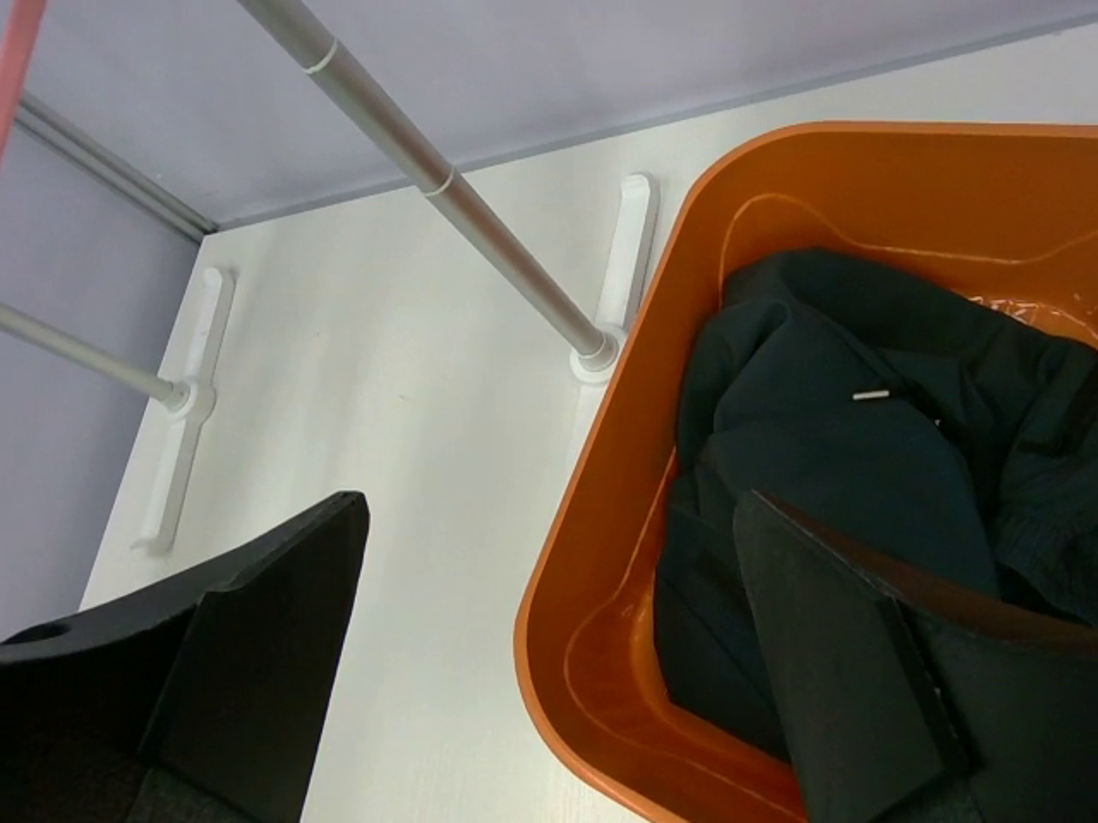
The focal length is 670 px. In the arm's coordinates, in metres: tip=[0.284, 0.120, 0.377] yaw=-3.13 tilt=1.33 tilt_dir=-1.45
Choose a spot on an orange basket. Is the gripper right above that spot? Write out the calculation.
Orange basket: at (985, 210)
Going straight down, the gripper lands at: (779, 656)
Error right in the image ≈ 0.168 m
Error up in the image ≈ 0.231 m
Image right, in the arm's axes = (cos(yaw), sin(yaw)) = (cos(-3.13), sin(-3.13)) = (-1.000, -0.012)
Image up, in the arm's axes = (-sin(yaw), cos(yaw)) = (0.012, -1.000)
Move = error right × image right + error up × image up = 0.168 × (-1.000, -0.012) + 0.231 × (0.012, -1.000) = (-0.165, -0.233) m
Goal = tip + move = (0.284, 0.120) + (-0.165, -0.233) = (0.119, -0.113) m
Length of the move = √((-0.165)² + (-0.233)²) = 0.286 m
Lined up (within 0.02 m)? 0.286 ≥ 0.02, so no
